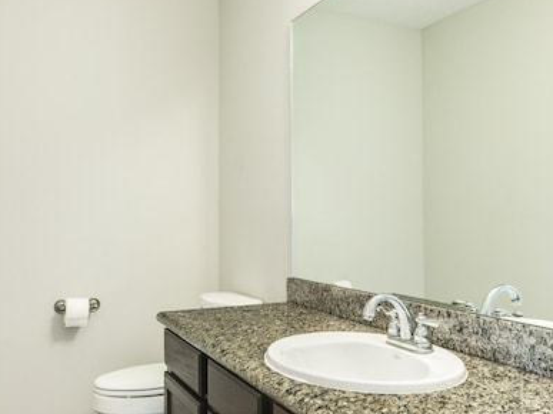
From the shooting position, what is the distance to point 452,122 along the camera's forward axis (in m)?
1.46

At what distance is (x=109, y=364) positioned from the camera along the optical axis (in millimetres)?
2652

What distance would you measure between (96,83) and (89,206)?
0.65 m

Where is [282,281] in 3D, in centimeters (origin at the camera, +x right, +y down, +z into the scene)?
(2, 33, 224)

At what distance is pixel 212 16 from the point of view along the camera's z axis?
2.98 meters

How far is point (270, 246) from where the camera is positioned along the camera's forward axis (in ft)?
7.68

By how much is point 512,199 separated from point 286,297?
1.16 metres

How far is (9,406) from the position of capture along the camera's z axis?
2444 mm

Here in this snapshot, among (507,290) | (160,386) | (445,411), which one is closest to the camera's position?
(445,411)

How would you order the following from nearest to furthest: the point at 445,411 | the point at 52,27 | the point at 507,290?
the point at 445,411
the point at 507,290
the point at 52,27

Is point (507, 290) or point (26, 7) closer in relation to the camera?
point (507, 290)

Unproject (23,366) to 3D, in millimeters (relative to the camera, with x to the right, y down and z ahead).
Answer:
(-1258, 792, 2478)

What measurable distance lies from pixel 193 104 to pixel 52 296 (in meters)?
1.28

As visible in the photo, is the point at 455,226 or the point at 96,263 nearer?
the point at 455,226

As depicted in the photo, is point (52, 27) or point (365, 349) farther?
point (52, 27)

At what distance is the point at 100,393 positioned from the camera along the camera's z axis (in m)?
2.14

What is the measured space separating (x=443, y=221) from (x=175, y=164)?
174 centimetres

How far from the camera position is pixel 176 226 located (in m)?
2.84

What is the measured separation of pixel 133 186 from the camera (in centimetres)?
274

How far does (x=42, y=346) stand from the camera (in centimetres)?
252

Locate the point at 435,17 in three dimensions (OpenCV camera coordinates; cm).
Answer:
(46, -55, 152)

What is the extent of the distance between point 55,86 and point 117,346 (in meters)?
1.39

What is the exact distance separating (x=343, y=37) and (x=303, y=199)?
63cm
